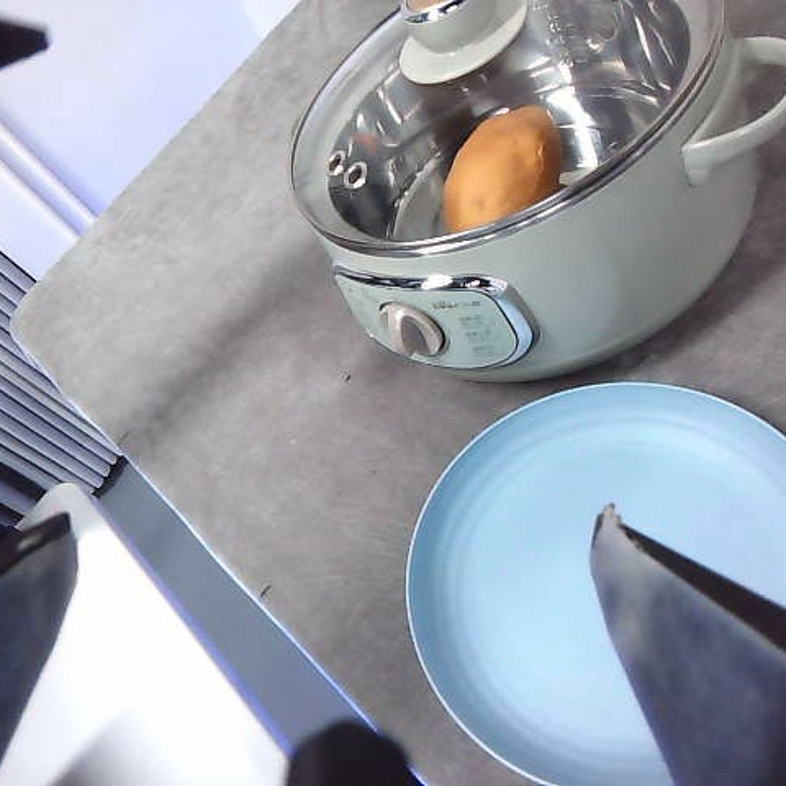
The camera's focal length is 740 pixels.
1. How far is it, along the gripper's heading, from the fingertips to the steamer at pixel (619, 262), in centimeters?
23.8
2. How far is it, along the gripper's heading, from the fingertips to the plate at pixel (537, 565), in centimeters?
20.6
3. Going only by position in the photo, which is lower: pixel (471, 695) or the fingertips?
Pixel (471, 695)
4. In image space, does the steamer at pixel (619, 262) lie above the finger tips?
Yes
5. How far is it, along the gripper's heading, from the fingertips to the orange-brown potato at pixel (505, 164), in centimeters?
31.0
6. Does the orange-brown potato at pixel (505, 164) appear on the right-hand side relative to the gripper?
Yes
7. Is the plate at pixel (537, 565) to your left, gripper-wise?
No
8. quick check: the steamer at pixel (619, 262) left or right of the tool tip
right
